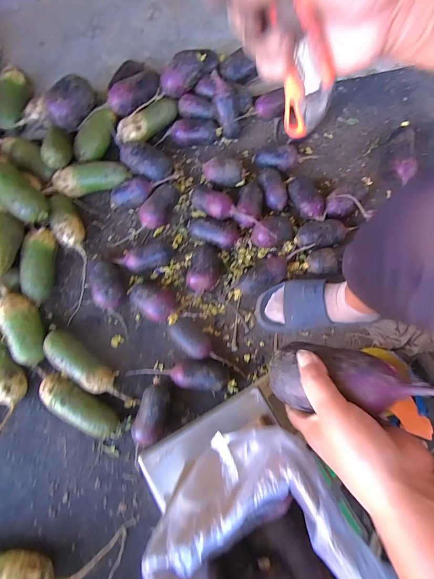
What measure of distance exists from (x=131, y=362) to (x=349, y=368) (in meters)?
0.481

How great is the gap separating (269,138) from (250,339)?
513 millimetres

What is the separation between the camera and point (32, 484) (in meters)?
0.586

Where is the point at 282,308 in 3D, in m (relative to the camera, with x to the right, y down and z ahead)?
(0.136, 0.040, 0.615)

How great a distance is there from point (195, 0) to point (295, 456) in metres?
1.139

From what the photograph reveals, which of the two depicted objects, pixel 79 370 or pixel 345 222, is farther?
pixel 345 222

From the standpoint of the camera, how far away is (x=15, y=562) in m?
0.506

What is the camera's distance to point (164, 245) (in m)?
0.629

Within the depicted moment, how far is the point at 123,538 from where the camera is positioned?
55.9cm

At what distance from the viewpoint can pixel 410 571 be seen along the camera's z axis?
184 mm

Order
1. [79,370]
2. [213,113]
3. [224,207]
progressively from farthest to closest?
[213,113] → [224,207] → [79,370]

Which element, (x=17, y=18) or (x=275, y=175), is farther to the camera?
(x=17, y=18)

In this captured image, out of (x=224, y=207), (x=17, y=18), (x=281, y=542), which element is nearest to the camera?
(x=281, y=542)

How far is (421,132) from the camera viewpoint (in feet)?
2.408

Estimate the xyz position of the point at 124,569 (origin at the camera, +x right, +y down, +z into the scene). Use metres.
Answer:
(-0.170, 0.515, 0.542)

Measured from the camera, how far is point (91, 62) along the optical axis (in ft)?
2.622

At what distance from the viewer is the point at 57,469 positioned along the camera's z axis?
1.935 ft

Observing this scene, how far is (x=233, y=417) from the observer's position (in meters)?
0.505

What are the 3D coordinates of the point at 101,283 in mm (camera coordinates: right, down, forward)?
(-238, -11, 607)

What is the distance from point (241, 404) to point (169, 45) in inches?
37.41

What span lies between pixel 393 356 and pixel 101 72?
0.999m

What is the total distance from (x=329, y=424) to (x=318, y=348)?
72mm
